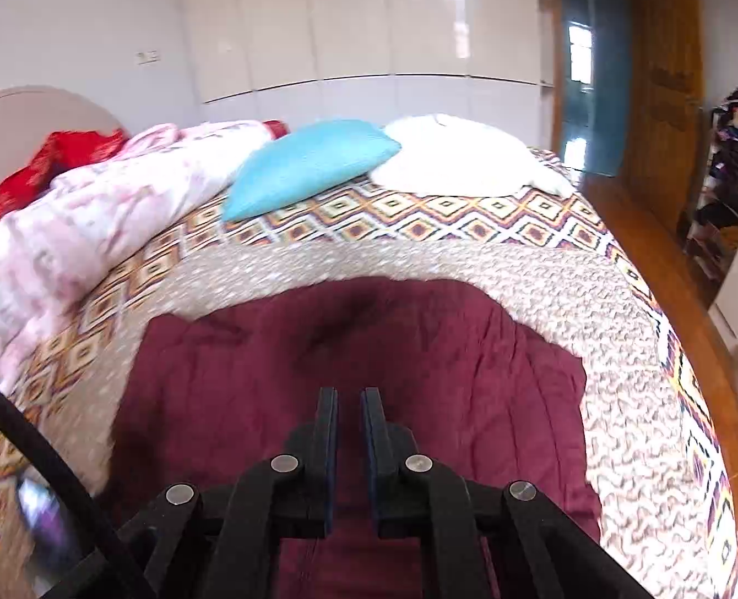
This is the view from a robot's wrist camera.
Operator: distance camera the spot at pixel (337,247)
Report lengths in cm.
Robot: Roughly 58.0 cm.
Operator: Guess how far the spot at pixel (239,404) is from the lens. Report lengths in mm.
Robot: Roughly 293 mm.
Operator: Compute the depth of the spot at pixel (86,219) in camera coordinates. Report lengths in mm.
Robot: Roughly 500 mm.
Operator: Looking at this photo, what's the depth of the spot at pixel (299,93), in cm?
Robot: Roughly 164.9 cm.
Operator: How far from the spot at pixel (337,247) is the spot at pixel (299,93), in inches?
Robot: Roughly 61.5 in.
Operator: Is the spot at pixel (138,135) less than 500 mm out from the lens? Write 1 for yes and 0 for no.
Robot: 0
